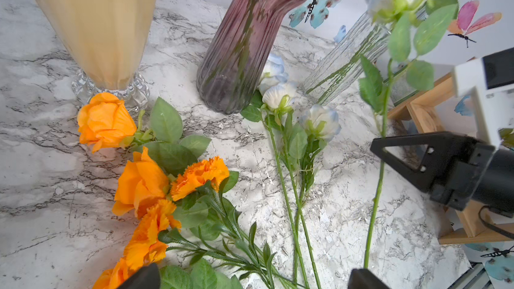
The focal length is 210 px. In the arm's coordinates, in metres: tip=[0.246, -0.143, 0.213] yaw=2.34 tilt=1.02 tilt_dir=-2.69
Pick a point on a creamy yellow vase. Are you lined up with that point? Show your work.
Creamy yellow vase: pixel (98, 9)
Going straight down, the gripper lands at: (185, 275)
Error right in the picture ≈ -0.115 m
Error up in the picture ≈ 0.176 m
Picture right, in the arm's axes = (cos(yaw), sin(yaw)) = (cos(2.34), sin(2.34)) = (-0.696, 0.718)
Picture up, in the arm's axes = (-sin(yaw), cos(yaw)) = (-0.718, -0.696)
Move = error right * picture right + error up * picture up = -0.115 * (-0.696, 0.718) + 0.176 * (-0.718, -0.696) = (-0.046, -0.205) m
Target = tip + move = (0.246, -0.143) + (-0.046, -0.205) = (0.200, -0.348) m
Length of the move = sqrt((-0.046)^2 + (-0.205)^2) = 0.210 m
Lined up (within 0.02 m)? 0.210 >= 0.02, so no
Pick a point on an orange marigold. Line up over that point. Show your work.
Orange marigold: pixel (208, 170)
Going straight down, the gripper lands at: (185, 275)
Error right in the picture ≈ 0.003 m
Error up in the picture ≈ 0.102 m
Picture right, in the arm's axes = (cos(yaw), sin(yaw)) = (cos(2.34), sin(2.34)) = (-0.696, 0.718)
Picture up, in the arm's axes = (-sin(yaw), cos(yaw)) = (-0.718, -0.696)
Move = error right * picture right + error up * picture up = 0.003 * (-0.696, 0.718) + 0.102 * (-0.718, -0.696) = (-0.075, -0.069) m
Target = tip + move = (0.246, -0.143) + (-0.075, -0.069) = (0.171, -0.212) m
Length of the move = sqrt((-0.075)^2 + (-0.069)^2) = 0.102 m
Lined up before the move (within 0.02 m)? 0.102 >= 0.02, so no
